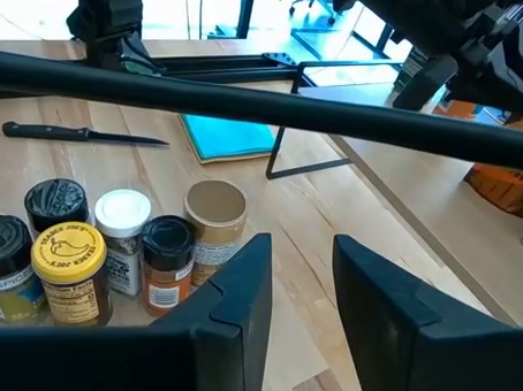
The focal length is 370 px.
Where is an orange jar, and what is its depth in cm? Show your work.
Position in the image: (168, 240)
Opposite edges: (143, 265), (191, 265)
Apparent size = 191 - 143 = 48 px
Physical size ~ 3.9 cm
Distance from the camera = focal length * physical size / apparent size = 370 * 3.9 / 48 = 30.1 cm
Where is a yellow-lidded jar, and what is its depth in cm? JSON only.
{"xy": [69, 247], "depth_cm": 27.2}
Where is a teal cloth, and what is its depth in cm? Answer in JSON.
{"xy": [225, 138], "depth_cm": 56.4}
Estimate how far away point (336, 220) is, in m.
0.511
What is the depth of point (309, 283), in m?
0.427
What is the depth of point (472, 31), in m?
0.302
